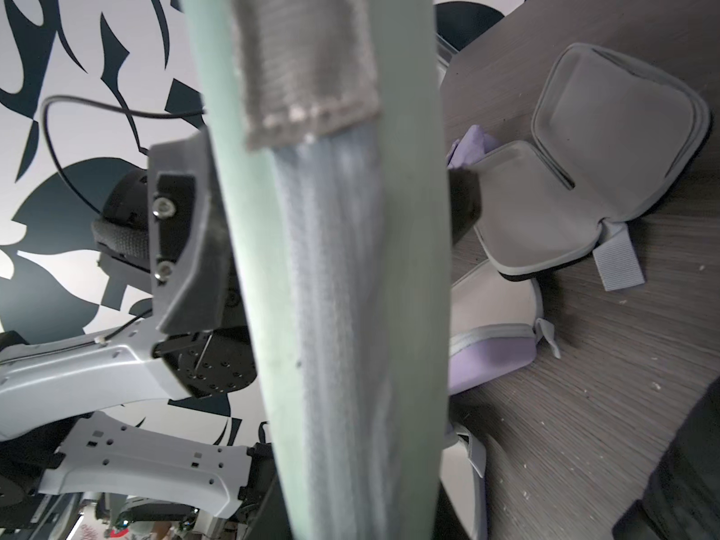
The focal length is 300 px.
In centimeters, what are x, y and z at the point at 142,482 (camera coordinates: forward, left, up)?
(32.1, 22.6, -20.8)

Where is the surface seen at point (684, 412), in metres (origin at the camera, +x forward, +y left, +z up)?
(0.157, -0.176, -0.072)

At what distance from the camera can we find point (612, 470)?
0.18 meters

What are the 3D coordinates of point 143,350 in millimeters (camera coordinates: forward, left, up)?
(232, 161, -56)

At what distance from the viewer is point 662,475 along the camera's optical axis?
0.14 m

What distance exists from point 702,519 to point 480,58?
0.59m

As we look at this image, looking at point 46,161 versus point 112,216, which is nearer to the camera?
point 112,216

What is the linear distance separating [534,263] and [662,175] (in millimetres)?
86

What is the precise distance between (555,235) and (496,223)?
52 mm

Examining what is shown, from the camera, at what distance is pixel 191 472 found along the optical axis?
34.8 centimetres

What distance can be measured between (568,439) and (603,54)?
10.72 inches

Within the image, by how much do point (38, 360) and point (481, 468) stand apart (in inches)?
13.92

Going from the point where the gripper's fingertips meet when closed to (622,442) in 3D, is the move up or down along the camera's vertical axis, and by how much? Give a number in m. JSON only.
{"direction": "down", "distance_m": 0.046}

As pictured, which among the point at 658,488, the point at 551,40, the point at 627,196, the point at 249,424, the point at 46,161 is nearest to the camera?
the point at 658,488

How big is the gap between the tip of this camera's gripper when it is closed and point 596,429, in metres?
0.18

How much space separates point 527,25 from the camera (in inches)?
16.40

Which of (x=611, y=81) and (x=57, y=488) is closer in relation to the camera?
(x=611, y=81)

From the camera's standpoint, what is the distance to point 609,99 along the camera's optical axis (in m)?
0.23

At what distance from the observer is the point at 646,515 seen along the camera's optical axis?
0.14 metres

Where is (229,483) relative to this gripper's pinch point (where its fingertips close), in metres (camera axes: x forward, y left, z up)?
(0.268, 0.159, -0.186)

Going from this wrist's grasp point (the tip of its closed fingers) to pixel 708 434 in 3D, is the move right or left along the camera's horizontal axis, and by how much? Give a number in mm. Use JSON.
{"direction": "right", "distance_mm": 151}

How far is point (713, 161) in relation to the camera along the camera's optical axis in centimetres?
18.1

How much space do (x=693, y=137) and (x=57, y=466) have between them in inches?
21.22

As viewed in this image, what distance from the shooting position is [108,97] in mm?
536

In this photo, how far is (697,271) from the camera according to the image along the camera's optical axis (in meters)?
0.17

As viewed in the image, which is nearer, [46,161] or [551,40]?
[551,40]

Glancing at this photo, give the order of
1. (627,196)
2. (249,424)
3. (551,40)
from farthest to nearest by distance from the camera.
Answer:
(249,424) > (551,40) > (627,196)
